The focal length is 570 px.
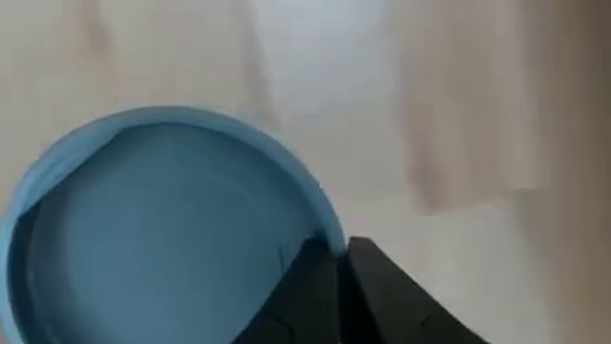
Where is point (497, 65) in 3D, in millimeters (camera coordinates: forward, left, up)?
(192, -63, 35)

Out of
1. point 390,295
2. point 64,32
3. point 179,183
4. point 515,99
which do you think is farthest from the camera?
point 515,99

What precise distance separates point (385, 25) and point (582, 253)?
0.353ft

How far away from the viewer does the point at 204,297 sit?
11.4 centimetres

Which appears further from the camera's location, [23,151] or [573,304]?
[573,304]

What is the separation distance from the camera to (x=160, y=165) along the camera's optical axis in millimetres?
109

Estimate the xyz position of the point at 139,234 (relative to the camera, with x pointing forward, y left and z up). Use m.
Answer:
(0.111, 0.033, -0.012)

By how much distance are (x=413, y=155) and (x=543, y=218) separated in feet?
0.175

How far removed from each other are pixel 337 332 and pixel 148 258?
0.055 meters

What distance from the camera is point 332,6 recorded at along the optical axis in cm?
17.9

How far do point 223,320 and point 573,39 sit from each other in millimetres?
154

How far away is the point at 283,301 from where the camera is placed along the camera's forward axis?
0.078 m

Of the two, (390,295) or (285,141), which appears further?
(285,141)

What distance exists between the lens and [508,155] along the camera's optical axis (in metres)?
0.197

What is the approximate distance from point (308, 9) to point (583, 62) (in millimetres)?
97

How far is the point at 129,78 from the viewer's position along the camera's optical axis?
16.8cm

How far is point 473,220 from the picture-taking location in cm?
19.7

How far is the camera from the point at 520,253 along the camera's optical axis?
0.202 meters

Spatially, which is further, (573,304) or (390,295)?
(573,304)

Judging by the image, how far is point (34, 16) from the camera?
0.525ft

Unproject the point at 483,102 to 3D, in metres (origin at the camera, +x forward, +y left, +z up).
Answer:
(0.193, -0.059, 0.023)

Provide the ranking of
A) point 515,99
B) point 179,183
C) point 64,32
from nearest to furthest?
point 179,183, point 64,32, point 515,99
